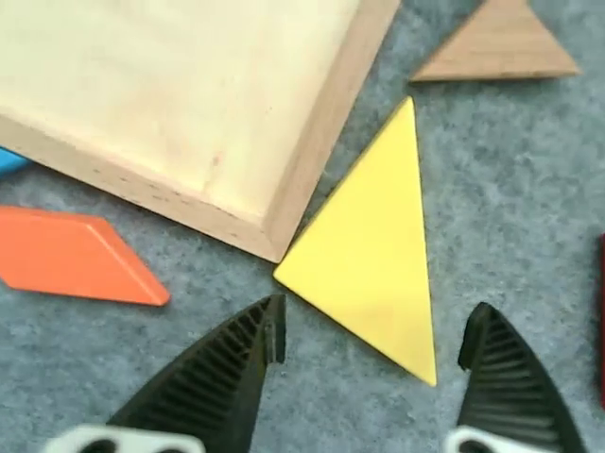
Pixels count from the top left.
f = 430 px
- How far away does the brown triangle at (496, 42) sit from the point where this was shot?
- 11.6 centimetres.
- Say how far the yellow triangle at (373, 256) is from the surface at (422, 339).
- 3.3 centimetres.
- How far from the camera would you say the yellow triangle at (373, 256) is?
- 13.2 centimetres.
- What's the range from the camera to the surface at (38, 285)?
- 13.4 centimetres.
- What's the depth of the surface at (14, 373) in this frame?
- 15.3 centimetres.
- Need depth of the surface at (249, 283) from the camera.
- 14.4 centimetres.
